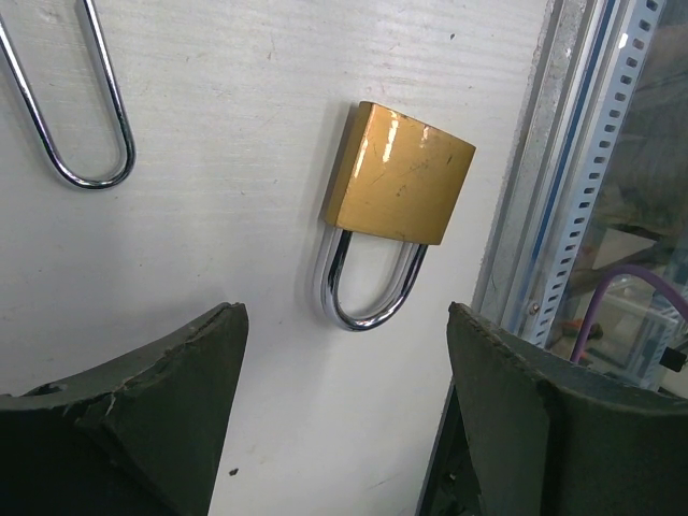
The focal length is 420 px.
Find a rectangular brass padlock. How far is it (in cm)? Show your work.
Location: (402, 172)
Edge pixels: (381, 235), (419, 121)
Span in the image = √((419 − 381)² + (235 − 121)²) = 120 px
True span ≈ 4.9 cm
Depth = focal length × true span ÷ span in the image = 420 × 4.9 ÷ 120 = 17.1 cm
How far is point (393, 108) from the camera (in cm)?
18.0
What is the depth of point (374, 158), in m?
0.17
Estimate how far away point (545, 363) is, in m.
0.09
